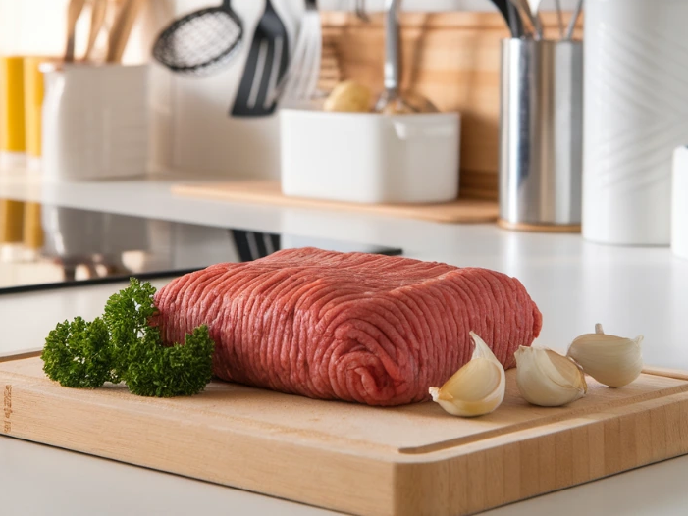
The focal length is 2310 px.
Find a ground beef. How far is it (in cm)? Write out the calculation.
Pixel: (346, 322)
Edges: (161, 319), (538, 325)
Span in the image = sqrt((538 - 161)**2 + (325 - 319)**2) = 377 px
Actual span ~ 20.6 cm
Depth = focal length * actual span / span in the image = 2310 * 20.6 / 377 = 126.2 cm
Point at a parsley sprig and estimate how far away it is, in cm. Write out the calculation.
Pixel: (128, 350)
Edges: (45, 340), (210, 358)
Span in the image = sqrt((210 - 45)**2 + (358 - 340)**2) = 166 px
Actual span ~ 9.1 cm
Depth = focal length * actual span / span in the image = 2310 * 9.1 / 166 = 126.6 cm
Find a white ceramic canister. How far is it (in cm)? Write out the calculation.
Pixel: (370, 156)
Edges: (282, 152), (458, 160)
Span in the image = sqrt((458 - 282)**2 + (160 - 152)**2) = 176 px
Actual span ~ 15.8 cm
Depth = focal length * actual span / span in the image = 2310 * 15.8 / 176 = 207.4 cm
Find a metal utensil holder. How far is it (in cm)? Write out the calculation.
Pixel: (540, 134)
Edges: (538, 229), (542, 40)
Span in the image = sqrt((542 - 538)**2 + (229 - 40)**2) = 189 px
Actual span ~ 15.9 cm
Depth = focal length * actual span / span in the image = 2310 * 15.9 / 189 = 194.3 cm
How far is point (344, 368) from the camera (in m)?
1.23
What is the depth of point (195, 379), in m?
1.25
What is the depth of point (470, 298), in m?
1.28
